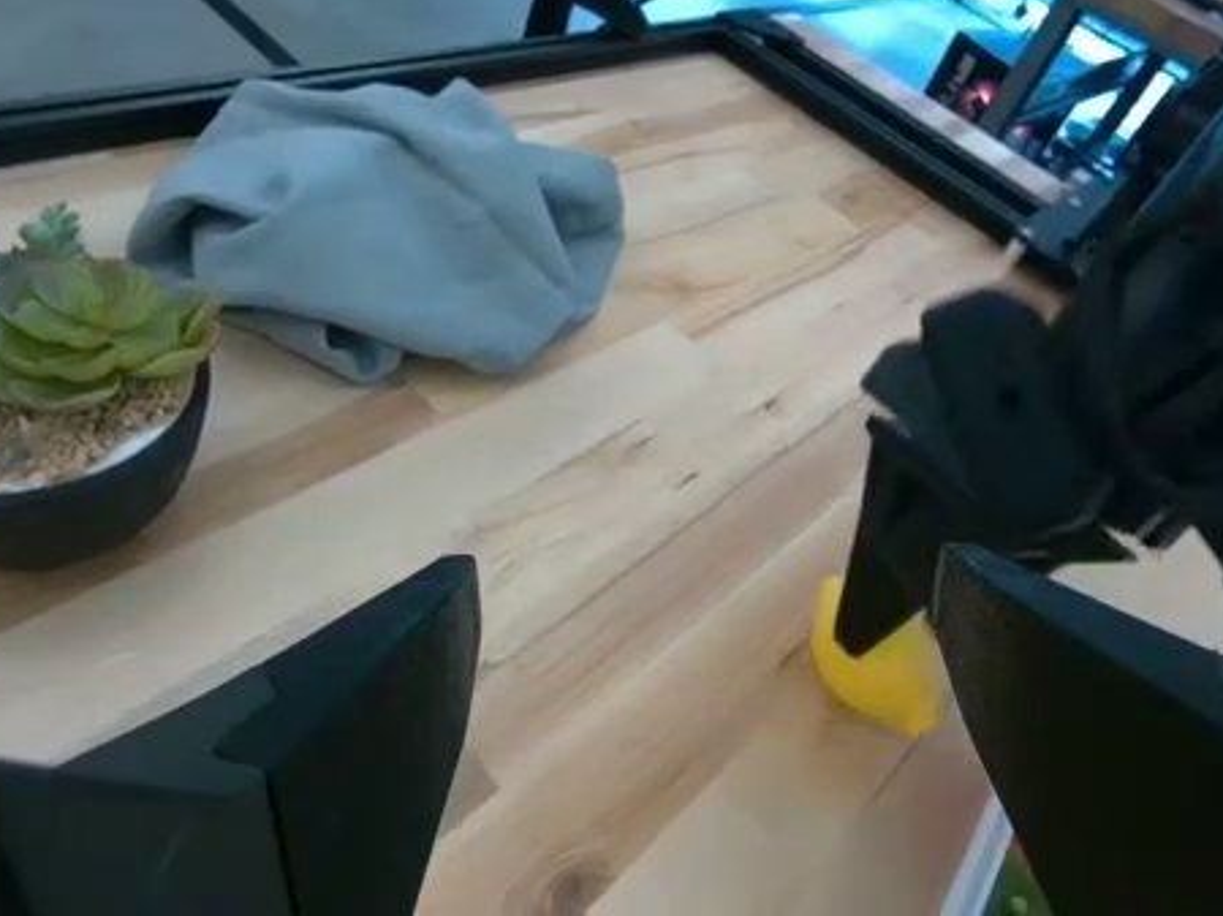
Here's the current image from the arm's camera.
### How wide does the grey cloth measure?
Around 7.8in

